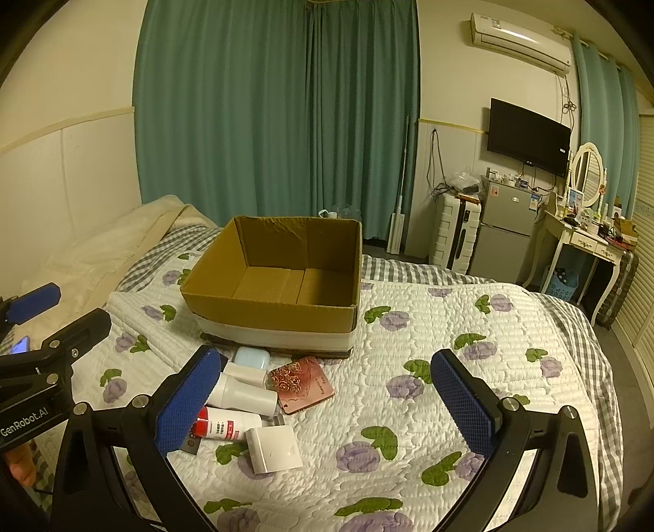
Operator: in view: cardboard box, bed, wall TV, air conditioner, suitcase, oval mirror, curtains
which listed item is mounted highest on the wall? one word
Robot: air conditioner
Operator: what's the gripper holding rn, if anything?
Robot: nothing, jaws are empty
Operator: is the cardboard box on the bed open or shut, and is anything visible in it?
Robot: open, looks empty
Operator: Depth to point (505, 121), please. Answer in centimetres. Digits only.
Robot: 124.0
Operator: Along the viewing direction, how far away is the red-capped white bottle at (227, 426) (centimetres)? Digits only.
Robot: 21.6
